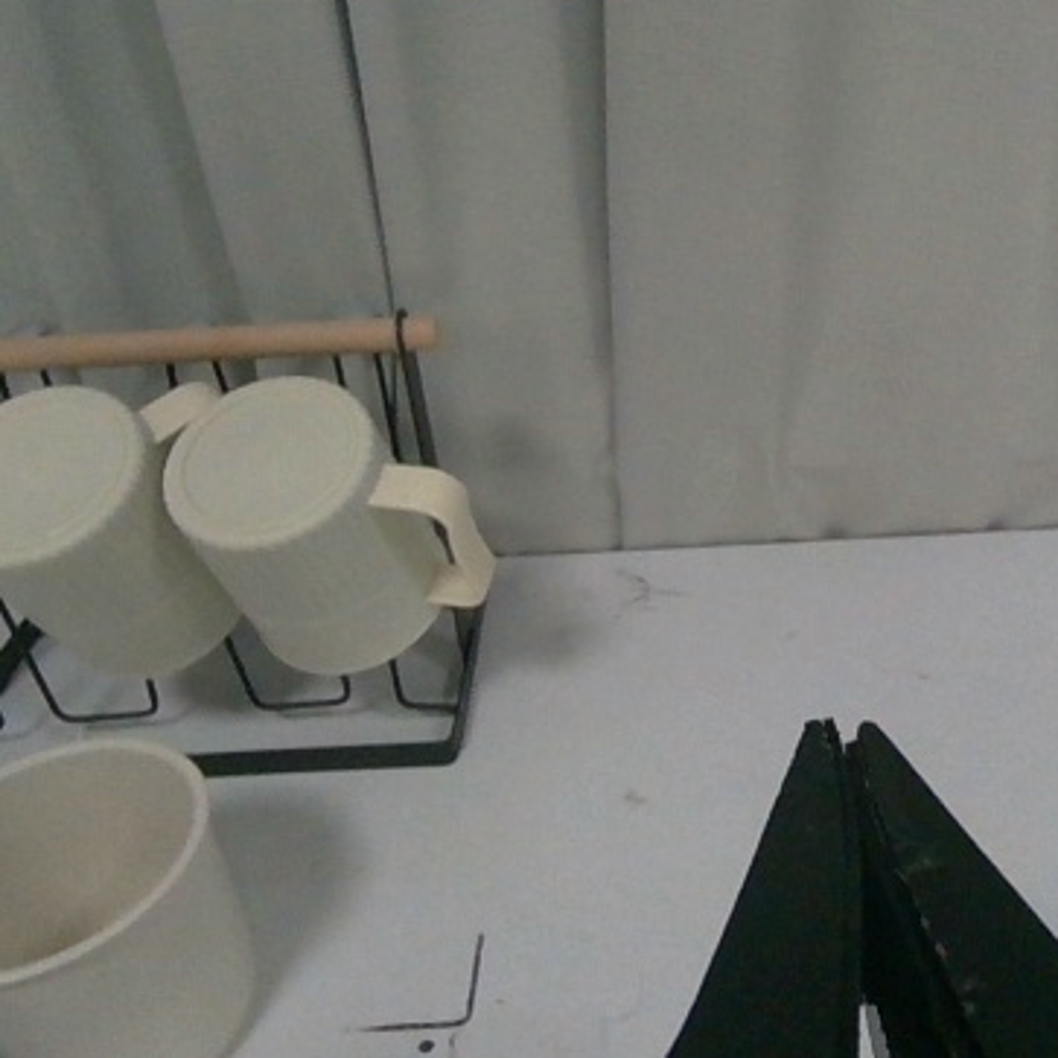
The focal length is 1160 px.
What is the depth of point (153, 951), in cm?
33.6
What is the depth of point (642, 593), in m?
0.596
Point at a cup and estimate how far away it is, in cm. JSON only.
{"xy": [287, 496], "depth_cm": 39.8}
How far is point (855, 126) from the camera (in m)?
0.474
